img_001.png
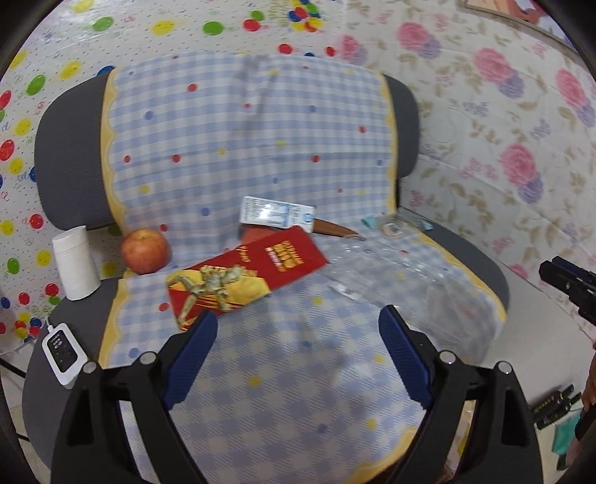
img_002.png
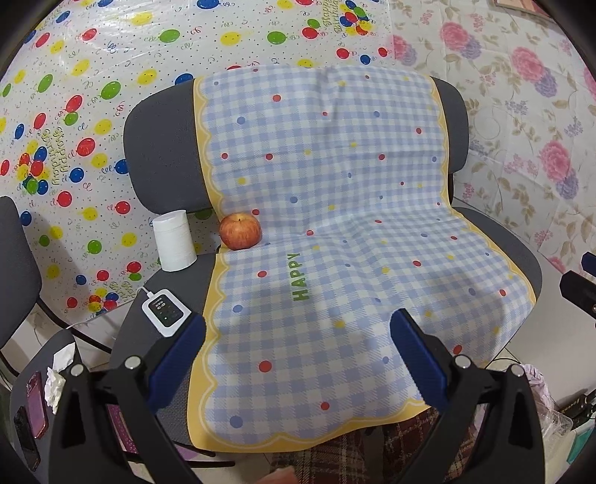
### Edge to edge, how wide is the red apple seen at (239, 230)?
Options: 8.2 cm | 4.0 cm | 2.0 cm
8.2 cm

